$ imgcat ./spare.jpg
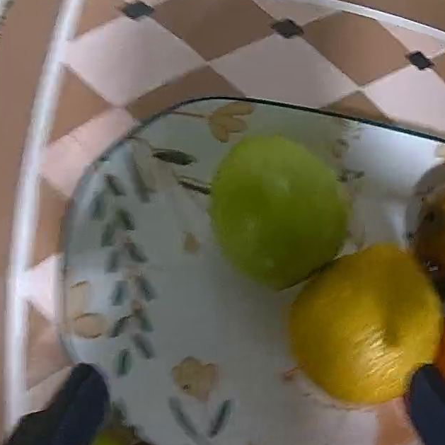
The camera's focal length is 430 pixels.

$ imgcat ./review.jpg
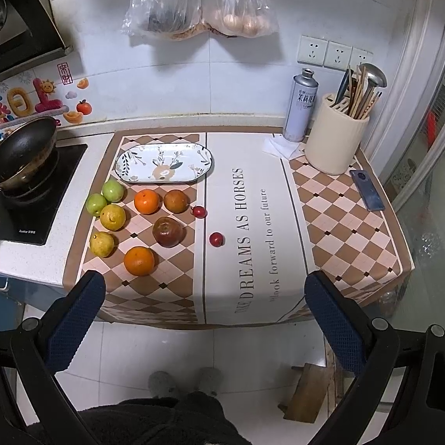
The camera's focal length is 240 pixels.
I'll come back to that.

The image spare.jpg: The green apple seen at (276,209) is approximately fifty-seven millimetres in width.
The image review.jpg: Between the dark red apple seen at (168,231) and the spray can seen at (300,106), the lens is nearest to the dark red apple.
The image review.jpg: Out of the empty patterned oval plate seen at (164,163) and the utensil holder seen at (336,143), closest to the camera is the utensil holder.
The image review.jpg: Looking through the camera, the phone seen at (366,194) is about five hundred ninety-four millimetres away.
